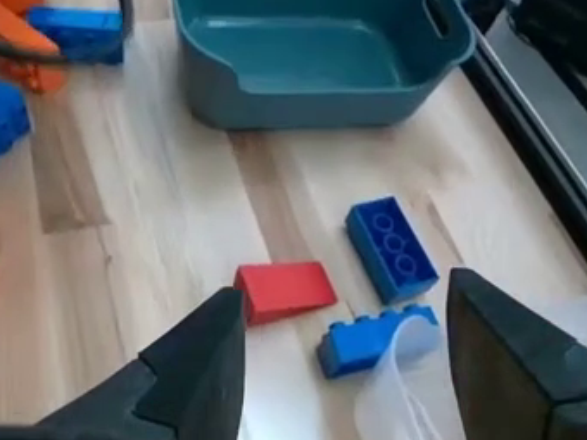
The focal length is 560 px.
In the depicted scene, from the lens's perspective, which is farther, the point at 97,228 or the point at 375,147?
the point at 375,147

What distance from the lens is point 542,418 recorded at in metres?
0.07

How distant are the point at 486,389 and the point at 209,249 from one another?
0.27m

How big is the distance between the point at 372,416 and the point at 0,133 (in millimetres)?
276

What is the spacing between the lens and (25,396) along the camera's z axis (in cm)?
28.2

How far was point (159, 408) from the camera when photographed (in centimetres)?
6.1

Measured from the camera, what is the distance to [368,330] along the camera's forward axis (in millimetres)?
309

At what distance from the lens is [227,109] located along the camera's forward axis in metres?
0.38

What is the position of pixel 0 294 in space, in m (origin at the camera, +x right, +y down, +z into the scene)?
(-0.164, 0.042, 0.307)

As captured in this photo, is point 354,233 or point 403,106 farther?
point 403,106

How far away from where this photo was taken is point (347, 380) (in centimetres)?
32.5

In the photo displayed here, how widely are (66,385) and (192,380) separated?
10.07 inches

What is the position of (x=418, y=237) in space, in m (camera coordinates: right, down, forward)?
(0.085, 0.012, 0.391)

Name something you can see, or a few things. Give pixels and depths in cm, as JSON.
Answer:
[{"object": "red brick", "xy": [287, 290], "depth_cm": 32.9}, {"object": "teal tray", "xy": [302, 30], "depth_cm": 48.1}]

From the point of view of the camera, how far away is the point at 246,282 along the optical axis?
12.49 inches

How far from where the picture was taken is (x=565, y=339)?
0.08 meters

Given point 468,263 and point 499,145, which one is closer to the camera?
point 468,263

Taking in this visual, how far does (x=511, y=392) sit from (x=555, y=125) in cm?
198.5
